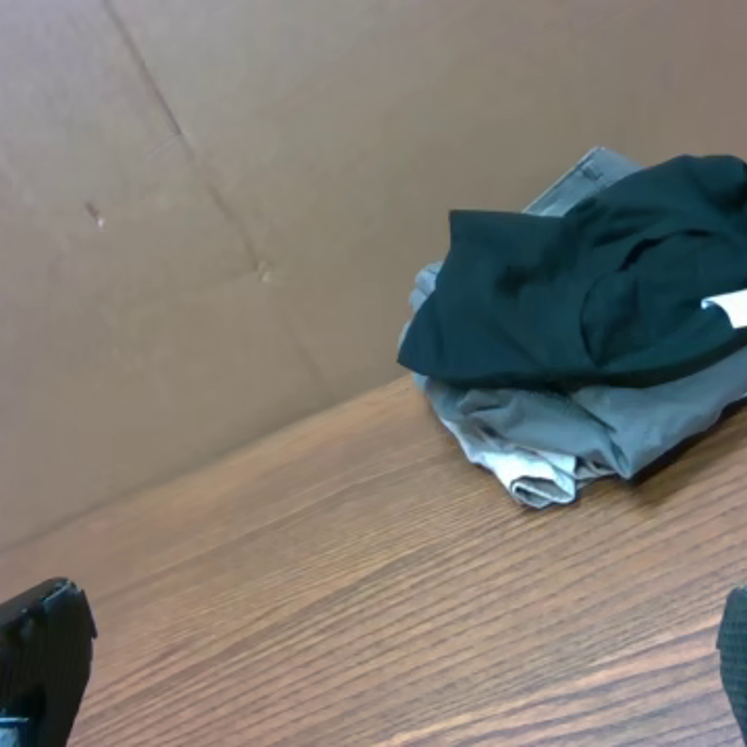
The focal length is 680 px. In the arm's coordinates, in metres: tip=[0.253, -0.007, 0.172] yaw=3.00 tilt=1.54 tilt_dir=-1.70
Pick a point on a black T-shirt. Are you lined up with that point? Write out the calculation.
Black T-shirt: at (658, 270)
Where the gripper would land if it went straight down: below the picture
Gap right in the picture ≈ 0.115 m
Gap up in the picture ≈ 0.311 m
Picture right, in the arm's axes = (cos(yaw), sin(yaw)) = (cos(3.00), sin(3.00)) = (-0.990, 0.141)
Picture up, in the arm's axes = (-sin(yaw), cos(yaw)) = (-0.141, -0.990)
Move = gap right × picture right + gap up × picture up = 0.115 × (-0.990, 0.141) + 0.311 × (-0.141, -0.990) = (-0.158, -0.292) m
Target = tip + move = (0.253, -0.007) + (-0.158, -0.292) = (0.095, -0.299) m
Distance to move = √((-0.158)² + (-0.292)²) = 0.332 m
Lined up (within 0.02 m)? 0.332 ≥ 0.02, so no
